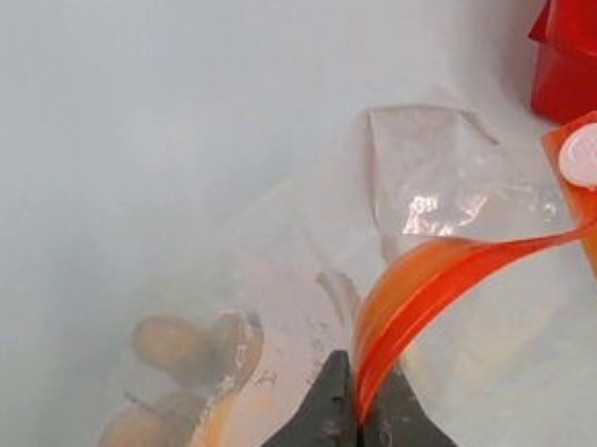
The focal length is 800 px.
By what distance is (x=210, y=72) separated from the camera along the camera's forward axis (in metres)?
0.459

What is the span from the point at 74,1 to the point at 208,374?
24.8 cm

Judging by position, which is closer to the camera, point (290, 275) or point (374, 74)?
point (290, 275)

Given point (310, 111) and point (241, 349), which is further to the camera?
point (310, 111)

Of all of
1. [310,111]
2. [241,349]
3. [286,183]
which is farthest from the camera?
[310,111]

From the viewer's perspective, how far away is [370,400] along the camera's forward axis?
0.377 ft

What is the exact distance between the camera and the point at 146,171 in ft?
1.373

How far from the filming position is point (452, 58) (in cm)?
50.0

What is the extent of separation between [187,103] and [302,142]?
0.065 metres

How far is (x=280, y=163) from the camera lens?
0.435 m

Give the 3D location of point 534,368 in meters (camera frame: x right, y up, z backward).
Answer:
(0.111, -0.067, -0.365)

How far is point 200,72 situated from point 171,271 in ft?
0.414

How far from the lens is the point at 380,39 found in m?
0.497

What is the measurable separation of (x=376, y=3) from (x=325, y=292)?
245 millimetres

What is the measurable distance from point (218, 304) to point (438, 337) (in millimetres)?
101

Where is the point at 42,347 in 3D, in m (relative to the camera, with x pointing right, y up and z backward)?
(-0.114, -0.055, -0.363)

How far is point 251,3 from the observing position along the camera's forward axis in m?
0.492

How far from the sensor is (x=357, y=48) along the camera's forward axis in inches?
19.27

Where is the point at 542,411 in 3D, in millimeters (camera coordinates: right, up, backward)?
(114, -87, -361)

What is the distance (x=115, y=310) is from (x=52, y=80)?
0.138m

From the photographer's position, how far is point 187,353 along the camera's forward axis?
0.342m

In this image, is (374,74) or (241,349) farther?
(374,74)

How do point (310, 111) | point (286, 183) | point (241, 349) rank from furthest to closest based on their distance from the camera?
point (310, 111), point (286, 183), point (241, 349)
